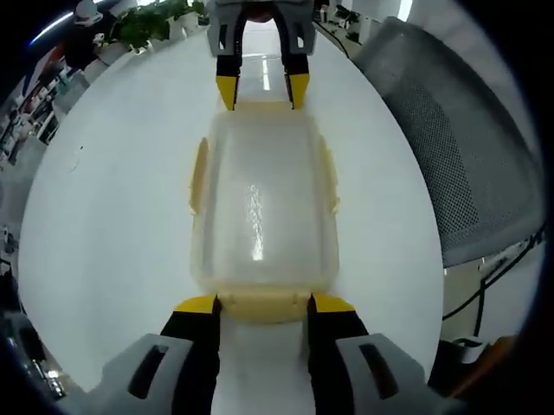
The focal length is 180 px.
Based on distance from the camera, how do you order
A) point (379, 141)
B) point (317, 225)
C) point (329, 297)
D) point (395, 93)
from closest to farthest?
point (329, 297) < point (317, 225) < point (379, 141) < point (395, 93)

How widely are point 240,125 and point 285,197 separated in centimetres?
9.5

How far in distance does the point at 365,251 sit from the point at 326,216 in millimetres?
48

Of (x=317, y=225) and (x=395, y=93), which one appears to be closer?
(x=317, y=225)

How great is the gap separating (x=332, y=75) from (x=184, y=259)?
33.9 centimetres

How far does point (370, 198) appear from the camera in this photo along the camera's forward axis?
157 mm

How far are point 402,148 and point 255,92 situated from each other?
0.683 feet

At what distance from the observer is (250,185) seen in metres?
0.15

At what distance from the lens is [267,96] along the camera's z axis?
0.21 meters

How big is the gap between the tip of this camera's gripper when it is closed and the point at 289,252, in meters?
0.03

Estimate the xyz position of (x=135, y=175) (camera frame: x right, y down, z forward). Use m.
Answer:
(-0.169, -0.041, 0.176)

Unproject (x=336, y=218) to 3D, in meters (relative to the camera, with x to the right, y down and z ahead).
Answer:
(0.053, 0.007, 0.149)

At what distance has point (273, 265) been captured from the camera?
0.405 feet

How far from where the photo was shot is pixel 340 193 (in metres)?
0.16

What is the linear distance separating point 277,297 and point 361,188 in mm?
125

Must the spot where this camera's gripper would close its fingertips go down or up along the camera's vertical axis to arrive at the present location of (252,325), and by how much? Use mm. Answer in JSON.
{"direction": "down", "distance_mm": 41}

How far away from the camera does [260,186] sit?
0.15 metres

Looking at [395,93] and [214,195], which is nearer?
[214,195]

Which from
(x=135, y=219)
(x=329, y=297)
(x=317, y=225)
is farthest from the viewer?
(x=135, y=219)

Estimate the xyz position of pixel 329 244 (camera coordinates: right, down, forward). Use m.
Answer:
(0.043, 0.026, 0.134)

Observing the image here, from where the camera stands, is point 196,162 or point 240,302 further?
point 196,162

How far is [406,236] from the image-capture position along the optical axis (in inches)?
5.62

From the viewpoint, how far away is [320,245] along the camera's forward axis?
13.0cm

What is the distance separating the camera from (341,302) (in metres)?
0.09

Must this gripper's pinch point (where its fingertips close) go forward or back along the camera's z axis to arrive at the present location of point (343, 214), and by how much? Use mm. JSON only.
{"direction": "forward", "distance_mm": 28}

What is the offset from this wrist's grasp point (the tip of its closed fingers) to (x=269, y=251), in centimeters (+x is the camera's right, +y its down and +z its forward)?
(0.0, -2.1, 0.3)

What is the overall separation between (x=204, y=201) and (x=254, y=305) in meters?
0.09
